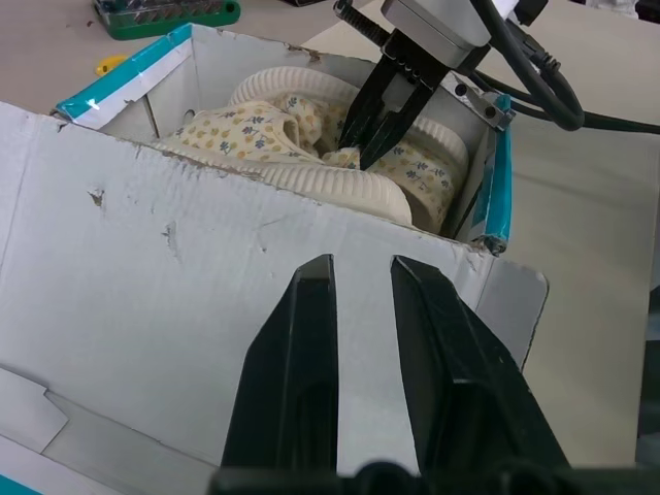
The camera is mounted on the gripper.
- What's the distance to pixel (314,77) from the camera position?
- ~243 millimetres.
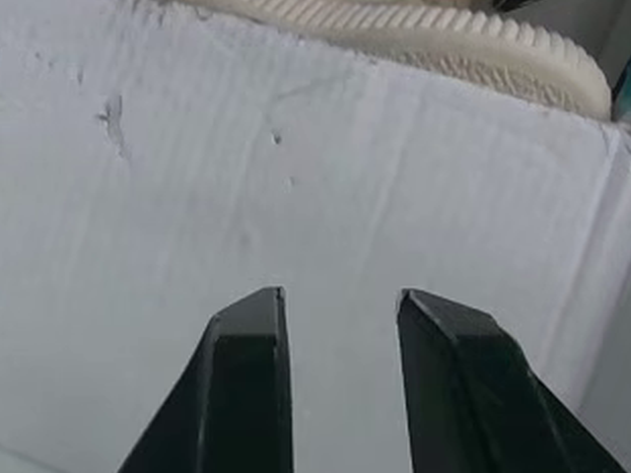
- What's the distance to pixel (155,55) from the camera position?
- ~187 millimetres.
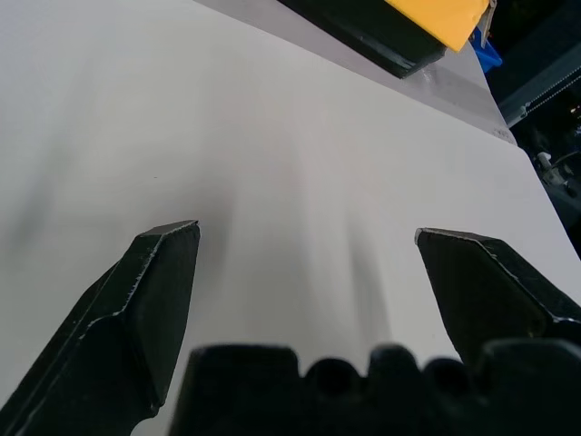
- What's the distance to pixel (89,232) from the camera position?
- ~108 millimetres.
